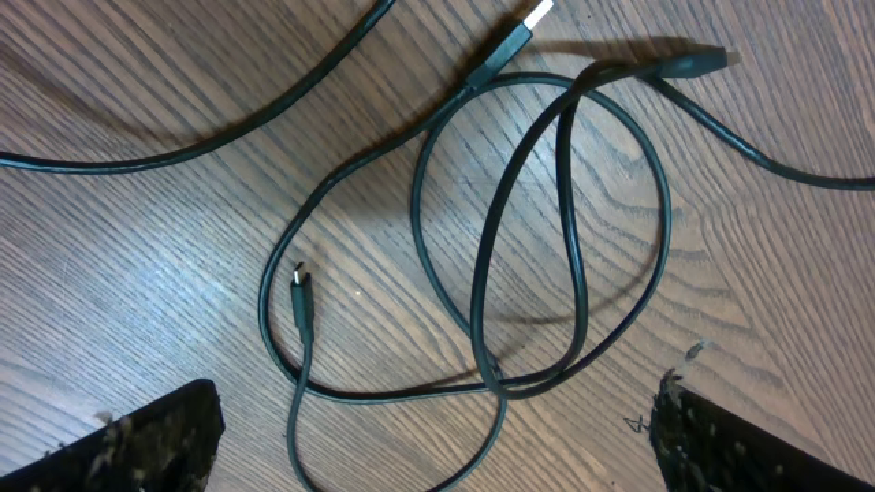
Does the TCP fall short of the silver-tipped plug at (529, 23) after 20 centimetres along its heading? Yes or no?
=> no
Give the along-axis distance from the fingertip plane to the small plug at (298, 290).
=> approx. 10.0 centimetres
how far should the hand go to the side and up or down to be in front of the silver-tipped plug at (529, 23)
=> right 3.3 centimetres / up 7.4 centimetres
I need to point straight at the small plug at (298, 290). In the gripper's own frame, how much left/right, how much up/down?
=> left 6.3 centimetres / down 3.3 centimetres
